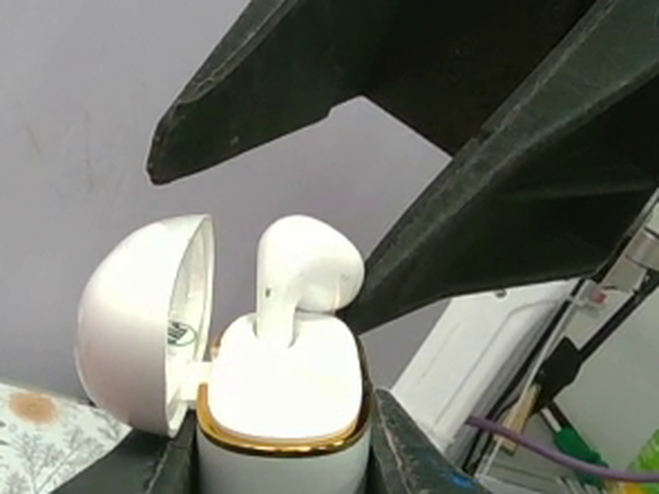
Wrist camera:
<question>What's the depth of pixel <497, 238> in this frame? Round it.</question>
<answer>Roughly 0.18 meters.</answer>
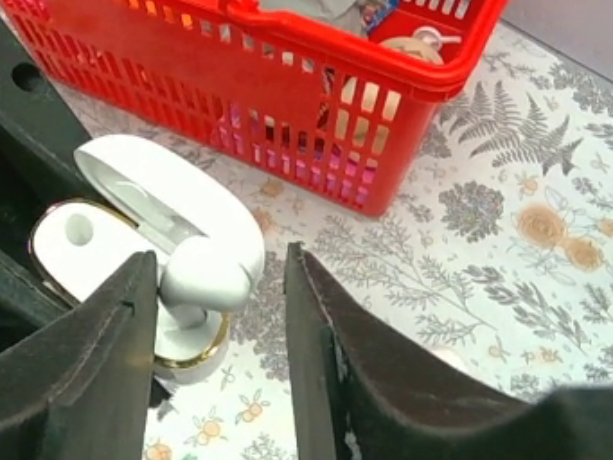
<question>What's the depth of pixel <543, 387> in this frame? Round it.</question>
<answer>Roughly 0.58 meters.</answer>
